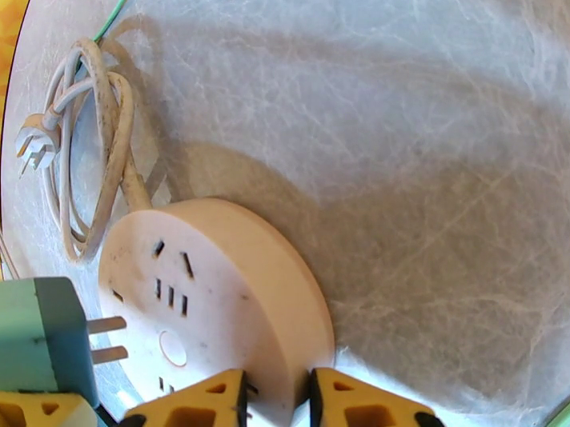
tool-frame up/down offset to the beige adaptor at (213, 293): Up: 2 centimetres
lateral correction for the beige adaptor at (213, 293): Left
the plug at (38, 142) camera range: 17 centimetres
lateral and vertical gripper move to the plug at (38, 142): Left: 15 centimetres, then up: 4 centimetres
